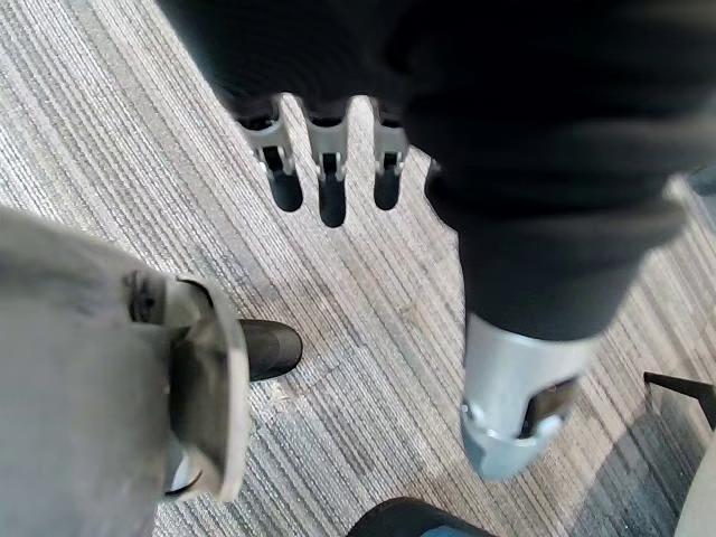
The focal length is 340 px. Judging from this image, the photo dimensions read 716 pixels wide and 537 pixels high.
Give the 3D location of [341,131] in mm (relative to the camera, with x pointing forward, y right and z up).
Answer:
(137, -11, 59)

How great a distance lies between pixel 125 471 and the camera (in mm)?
66

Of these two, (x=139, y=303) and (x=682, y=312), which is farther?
(x=682, y=312)

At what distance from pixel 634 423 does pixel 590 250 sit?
0.74 m

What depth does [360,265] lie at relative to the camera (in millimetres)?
446

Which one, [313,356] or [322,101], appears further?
[313,356]

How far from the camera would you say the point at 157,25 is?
1.330ft

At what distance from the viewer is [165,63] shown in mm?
399

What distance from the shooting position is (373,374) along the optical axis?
422 mm

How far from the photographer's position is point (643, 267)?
716 millimetres

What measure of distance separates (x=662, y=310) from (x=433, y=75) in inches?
35.52

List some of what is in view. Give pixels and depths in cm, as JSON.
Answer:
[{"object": "grey streaked floor", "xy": [124, 134], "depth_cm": 36.6}, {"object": "thin dark bar", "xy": [676, 386], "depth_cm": 59.3}]

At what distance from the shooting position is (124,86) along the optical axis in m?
0.38

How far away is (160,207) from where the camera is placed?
0.36m

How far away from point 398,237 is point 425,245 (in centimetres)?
4.4

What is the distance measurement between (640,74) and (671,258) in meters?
0.98

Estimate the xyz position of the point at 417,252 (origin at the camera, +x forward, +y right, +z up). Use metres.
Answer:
(0.486, 0.070, 0.038)

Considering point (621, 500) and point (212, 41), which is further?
point (621, 500)
